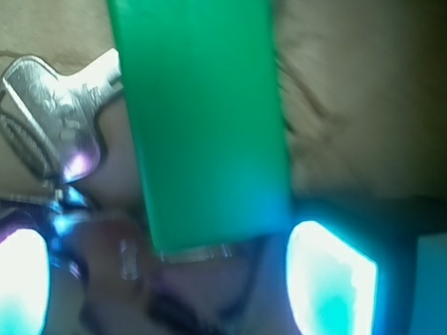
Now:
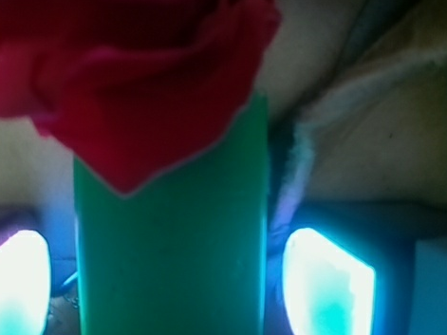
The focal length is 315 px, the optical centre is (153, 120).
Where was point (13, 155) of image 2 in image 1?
out of view
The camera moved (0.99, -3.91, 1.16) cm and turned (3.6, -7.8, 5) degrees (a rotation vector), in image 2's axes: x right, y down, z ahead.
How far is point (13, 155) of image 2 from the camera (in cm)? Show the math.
In image 1: out of view, so can't triangulate
Estimated depth ≈ 5.9 cm
